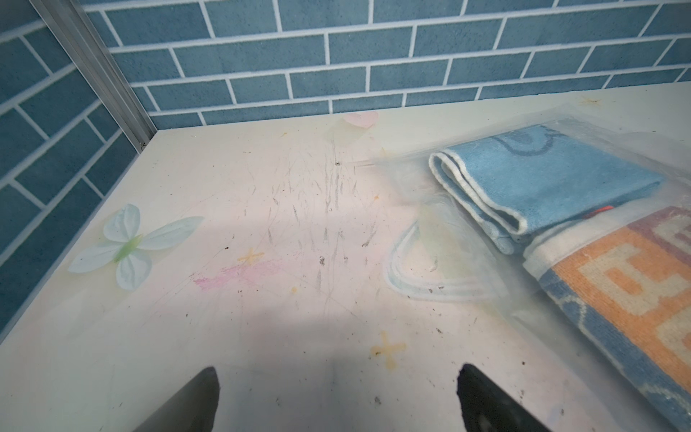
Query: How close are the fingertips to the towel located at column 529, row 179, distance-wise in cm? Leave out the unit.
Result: 23.0
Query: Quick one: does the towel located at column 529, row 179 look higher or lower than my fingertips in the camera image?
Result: higher
